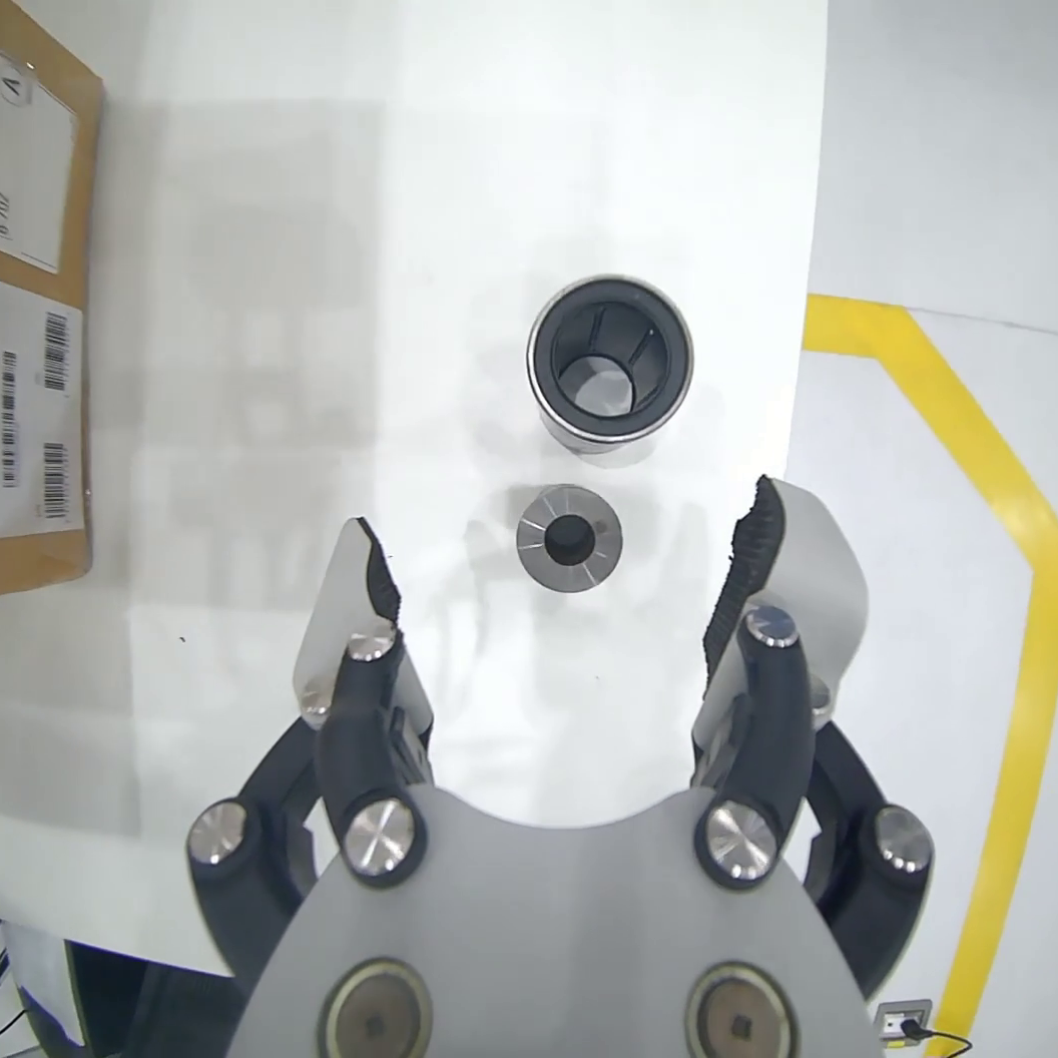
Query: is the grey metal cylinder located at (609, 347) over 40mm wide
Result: yes
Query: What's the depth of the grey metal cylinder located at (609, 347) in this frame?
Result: 7.5in
